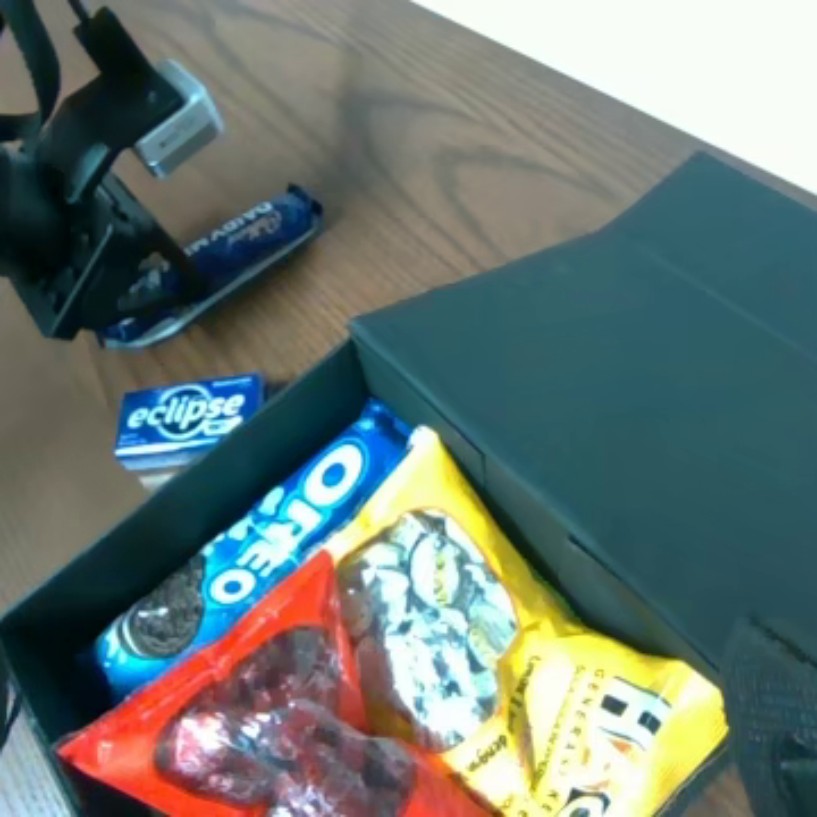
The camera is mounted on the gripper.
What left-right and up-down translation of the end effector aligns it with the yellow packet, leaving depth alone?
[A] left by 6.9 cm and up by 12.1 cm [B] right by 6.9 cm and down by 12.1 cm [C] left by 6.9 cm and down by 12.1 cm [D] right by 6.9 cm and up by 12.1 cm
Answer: B
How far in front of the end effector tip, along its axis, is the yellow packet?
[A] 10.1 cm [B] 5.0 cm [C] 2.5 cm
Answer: A
